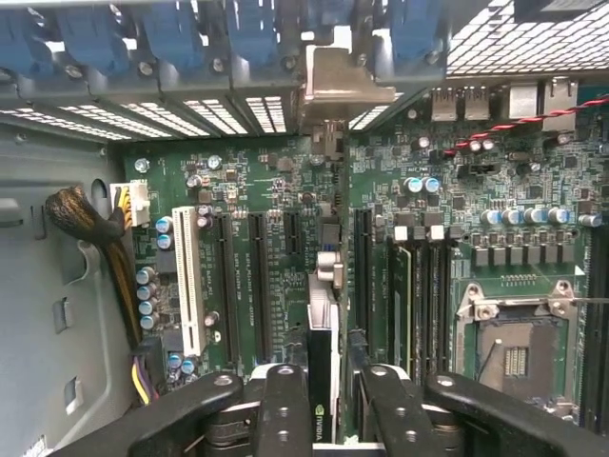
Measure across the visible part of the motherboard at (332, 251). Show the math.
Real size ≈ 27.5 cm
Endpoints: (133, 240), (587, 266)
Size in the image = √((587 − 133)² + (266 − 240)²) = 455 px
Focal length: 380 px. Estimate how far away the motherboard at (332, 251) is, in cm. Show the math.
Distance = focal length × real size / size in the image = 380 × 27.5 / 455 = 23.0 cm
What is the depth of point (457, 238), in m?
0.205
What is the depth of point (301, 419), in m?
0.082
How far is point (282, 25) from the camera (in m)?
0.102
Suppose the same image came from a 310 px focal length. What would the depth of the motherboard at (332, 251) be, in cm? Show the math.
Distance = focal length × real size / size in the image = 310 × 27.5 / 455 = 18.7 cm
